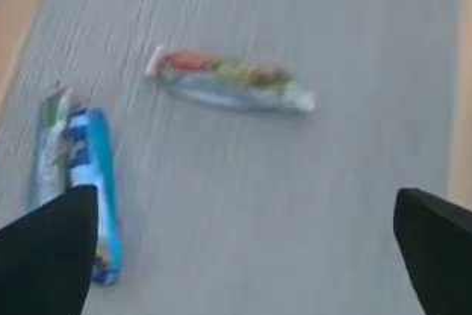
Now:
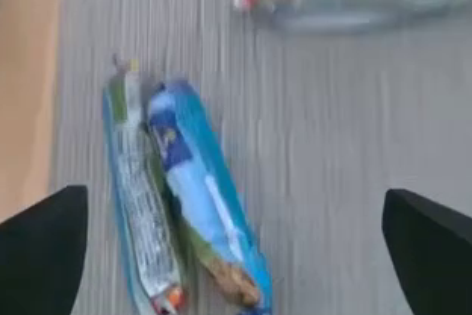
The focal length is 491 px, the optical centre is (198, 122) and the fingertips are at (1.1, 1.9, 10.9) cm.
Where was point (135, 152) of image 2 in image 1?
[54, 149]
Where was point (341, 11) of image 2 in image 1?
[213, 93]
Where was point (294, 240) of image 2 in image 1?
[146, 231]
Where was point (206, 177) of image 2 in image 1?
[97, 178]
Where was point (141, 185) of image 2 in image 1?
[51, 173]
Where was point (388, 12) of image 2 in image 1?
[242, 102]
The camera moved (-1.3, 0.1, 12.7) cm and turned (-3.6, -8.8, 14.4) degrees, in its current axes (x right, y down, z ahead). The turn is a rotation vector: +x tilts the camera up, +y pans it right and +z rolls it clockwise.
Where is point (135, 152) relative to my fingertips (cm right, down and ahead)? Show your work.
Match in image 1: (54, 149)
Lens distortion: small
Without the rotation = (54, 149) rotated by (3.6, 8.8, -14.4) degrees = (140, 143)
Disparity in y = 143 - 152 = -9 px, too small to triangulate
Depth: about 25.3 cm
Right of the camera = (x - centre x) * depth / focal length = (135 - 198) * 25.3 / 491 = -3.2 cm
Down from the camera = (y - centre y) * depth / focal length = (152 - 122) * 25.3 / 491 = 1.5 cm
Offset = (right, down, depth) - fingertips = (-3.2, 1.5, 25.3) - (1.1, 1.9, 10.9) = (-4.3, -0.4, 14.4) cm
Would the fingertips close on that exact spot? no
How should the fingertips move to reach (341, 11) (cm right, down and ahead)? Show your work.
Match in image 1: (213, 93)
Lens distortion: small
Without the rotation = (213, 93) rotated by (3.6, 8.8, -14.4) degrees = (277, 49)
Disparity in x = 277 - 341 = -64 px
Pixels from centre = 277 - 198 = 79 px
Depth = (focal length * move right - pixels from centre * move ahead) / disparity = (491 * (-1.3) - 79 * 12.7) / (-64) = (-638.3 - 1003.3) / (-64) = -1641.6 / (-64) = 25.6 cm
Right of the camera = (x - centre x) * depth / focal length = (341 - 198) * 25.6 / 491 = 7.5 cm
Down from the camera = (y - centre y) * depth / focal length = (11 - 122) * 25.6 / 491 = -5.8 cm
Offset = (right, down, depth) - fingertips = (7.5, -5.8, 25.6) - (1.1, 1.9, 10.9) = (6.4, -7.7, 14.7) cm
Would the fingertips close on that exact spot? no
